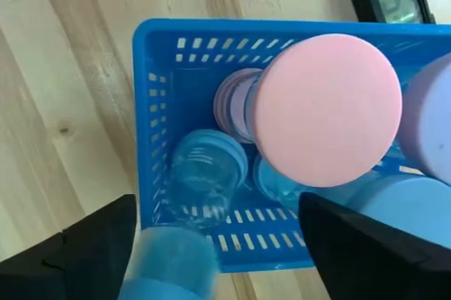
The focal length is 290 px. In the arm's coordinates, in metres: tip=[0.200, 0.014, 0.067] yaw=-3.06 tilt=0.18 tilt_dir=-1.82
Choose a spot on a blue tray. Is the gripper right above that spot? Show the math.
Blue tray: at (146, 135)
Spot straight below the gripper: (214, 184)
Error right in the image ≈ -0.030 m
Error up in the image ≈ 0.027 m
Image right, in the arm's axes = (cos(yaw), sin(yaw)) = (cos(-3.06), sin(-3.06)) = (-0.997, -0.082)
Image up, in the arm's axes = (-sin(yaw), cos(yaw)) = (0.082, -0.997)
Move = error right × image right + error up × image up = -0.030 × (-0.997, -0.082) + 0.027 × (0.082, -0.997) = (0.032, -0.024) m
Goal = tip + move = (0.200, 0.014) + (0.032, -0.024) = (0.232, -0.010) m
Distance to move = √(0.032² + (-0.024)²) = 0.040 m
Lined up (within 0.02 m)? 0.040 ≥ 0.02, so no
